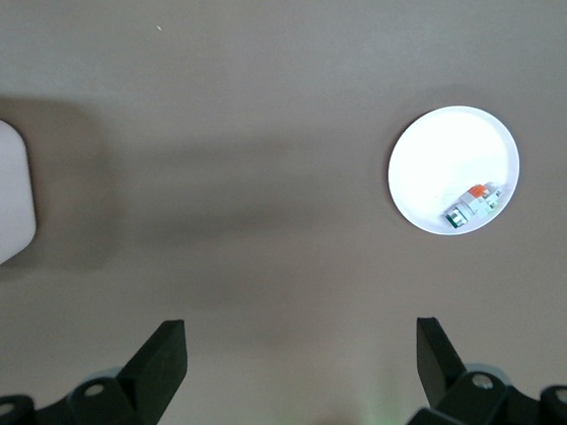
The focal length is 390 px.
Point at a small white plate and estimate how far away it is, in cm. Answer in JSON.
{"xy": [456, 148], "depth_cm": 55.3}
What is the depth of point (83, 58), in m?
0.521
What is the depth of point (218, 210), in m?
0.574
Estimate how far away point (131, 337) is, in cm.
62.1
